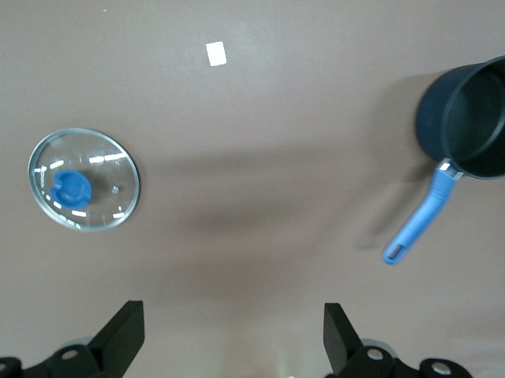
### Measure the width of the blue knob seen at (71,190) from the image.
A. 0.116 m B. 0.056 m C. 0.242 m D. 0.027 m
B

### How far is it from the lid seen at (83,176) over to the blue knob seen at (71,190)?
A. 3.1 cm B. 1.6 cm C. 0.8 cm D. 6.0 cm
A

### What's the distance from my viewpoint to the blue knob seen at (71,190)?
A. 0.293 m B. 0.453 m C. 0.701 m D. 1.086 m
B

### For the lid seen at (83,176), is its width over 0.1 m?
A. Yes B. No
A

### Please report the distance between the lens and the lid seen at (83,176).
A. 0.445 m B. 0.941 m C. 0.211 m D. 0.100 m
A

